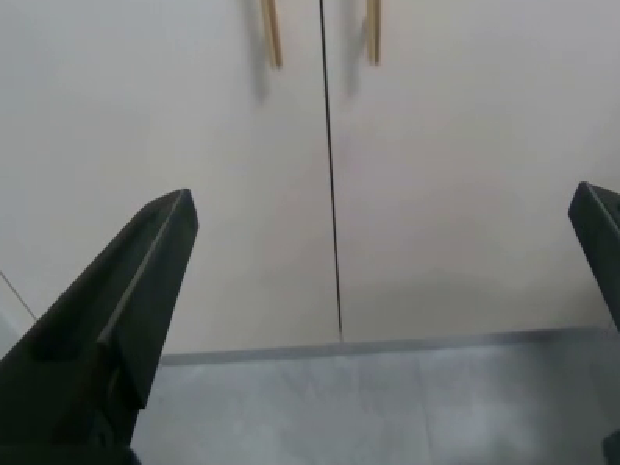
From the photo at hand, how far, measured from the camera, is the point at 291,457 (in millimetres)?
701

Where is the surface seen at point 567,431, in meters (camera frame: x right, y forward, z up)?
(0.365, 0.701, -0.282)

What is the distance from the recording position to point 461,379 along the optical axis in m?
0.765

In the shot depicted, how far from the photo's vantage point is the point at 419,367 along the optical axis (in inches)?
30.82

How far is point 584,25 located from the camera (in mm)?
397

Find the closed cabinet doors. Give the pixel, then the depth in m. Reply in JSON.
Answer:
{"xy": [506, 125], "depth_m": 0.467}

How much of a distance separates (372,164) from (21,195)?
0.347m

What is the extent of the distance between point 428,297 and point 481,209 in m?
0.151

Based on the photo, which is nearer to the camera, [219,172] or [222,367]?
[219,172]

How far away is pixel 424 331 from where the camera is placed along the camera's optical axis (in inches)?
27.25

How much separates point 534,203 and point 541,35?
0.638 ft

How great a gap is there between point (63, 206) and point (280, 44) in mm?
281

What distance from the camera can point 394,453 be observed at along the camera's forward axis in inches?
27.48

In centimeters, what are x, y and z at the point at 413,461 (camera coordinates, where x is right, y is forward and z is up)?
(14.0, 68.9, -31.0)

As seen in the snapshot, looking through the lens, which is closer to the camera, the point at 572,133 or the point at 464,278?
the point at 572,133

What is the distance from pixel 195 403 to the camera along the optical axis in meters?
0.762

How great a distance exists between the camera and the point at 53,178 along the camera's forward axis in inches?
19.93

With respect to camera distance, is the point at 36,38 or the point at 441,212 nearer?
the point at 36,38
